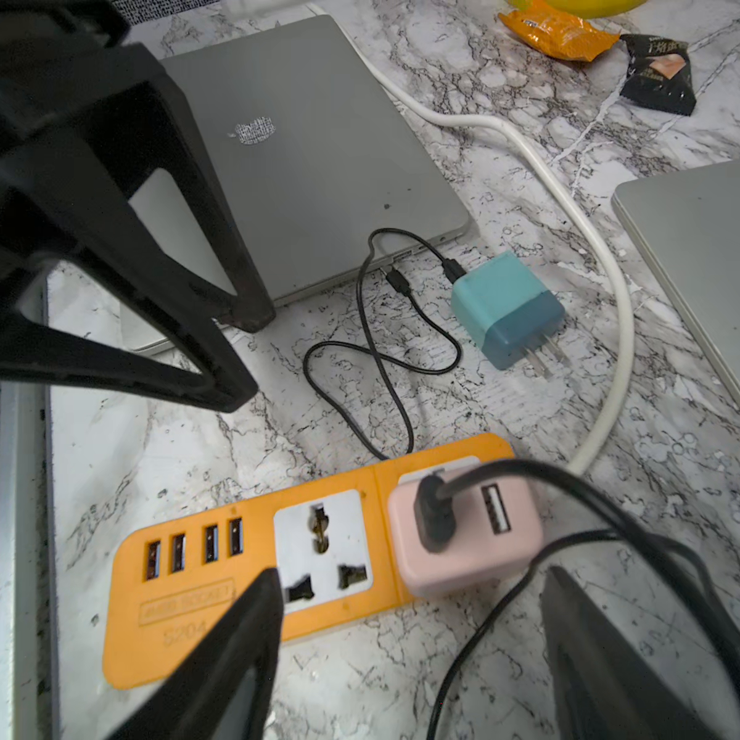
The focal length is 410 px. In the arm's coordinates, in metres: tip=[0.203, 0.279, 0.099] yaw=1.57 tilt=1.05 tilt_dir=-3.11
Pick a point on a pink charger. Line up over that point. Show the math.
Pink charger: at (497, 541)
Where the gripper would land: (420, 604)
Offset right in the picture ≈ 0.021 m
Offset up in the picture ≈ 0.014 m
Picture right, in the arm's axes = (cos(yaw), sin(yaw)) = (cos(1.57), sin(1.57)) = (0.001, 1.000)
Picture up, in the arm's axes = (-sin(yaw), cos(yaw)) = (-1.000, 0.001)
Move = offset right × picture right + offset up × picture up = 0.021 × (0.001, 1.000) + 0.014 × (-1.000, 0.001) = (-0.014, 0.021) m
Target = tip + move = (0.203, 0.279) + (-0.014, 0.021) = (0.189, 0.300) m
Length of the move = √((-0.014)² + 0.021²) = 0.025 m
Lined up before moving (within 0.02 m)? 0.025 ≥ 0.02, so no
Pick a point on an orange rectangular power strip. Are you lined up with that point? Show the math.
Orange rectangular power strip: at (184, 563)
Where the gripper would land: (420, 604)
Offset right in the picture ≈ -0.090 m
Offset up in the picture ≈ 0.015 m
Picture right, in the arm's axes = (cos(yaw), sin(yaw)) = (cos(1.57), sin(1.57)) = (0.001, 1.000)
Picture up, in the arm's axes = (-sin(yaw), cos(yaw)) = (-1.000, 0.001)
Move = offset right × picture right + offset up × picture up = -0.090 × (0.001, 1.000) + 0.015 × (-1.000, 0.001) = (-0.015, -0.090) m
Target = tip + move = (0.203, 0.279) + (-0.015, -0.090) = (0.188, 0.189) m
Length of the move = √((-0.015)² + (-0.090)²) = 0.091 m
Lined up (within 0.02 m)? 0.091 ≥ 0.02, so no
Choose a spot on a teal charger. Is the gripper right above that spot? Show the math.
Teal charger: at (509, 312)
Where the gripper would land: (420, 604)
Offset right in the picture ≈ 0.043 m
Offset up in the picture ≈ 0.125 m
Picture right, in the arm's axes = (cos(yaw), sin(yaw)) = (cos(1.57), sin(1.57)) = (0.001, 1.000)
Picture up, in the arm's axes = (-sin(yaw), cos(yaw)) = (-1.000, 0.001)
Move = offset right × picture right + offset up × picture up = 0.043 × (0.001, 1.000) + 0.125 × (-1.000, 0.001) = (-0.125, 0.043) m
Target = tip + move = (0.203, 0.279) + (-0.125, 0.043) = (0.078, 0.322) m
Length of the move = √((-0.125)² + 0.043²) = 0.132 m
Lined up (within 0.02 m)? 0.132 ≥ 0.02, so no
